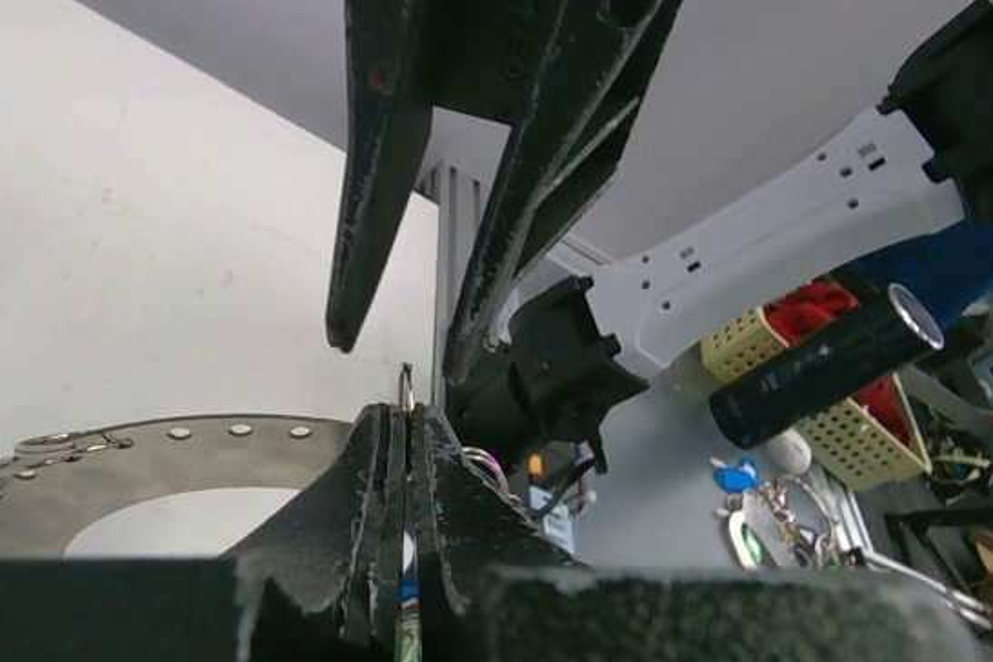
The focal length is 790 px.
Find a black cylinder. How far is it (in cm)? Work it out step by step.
Position in the image: (886, 331)
Edge pixels: (724, 432), (924, 310)
Apparent size = sqrt((924 - 724)^2 + (432 - 310)^2) = 234 px
Physical size ≈ 21.0 cm
Distance from the camera = focal length * physical size / apparent size = 790 * 21.0 / 234 = 70.9 cm
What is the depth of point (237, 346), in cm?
50.4
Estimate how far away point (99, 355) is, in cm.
44.4
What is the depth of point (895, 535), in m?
2.777
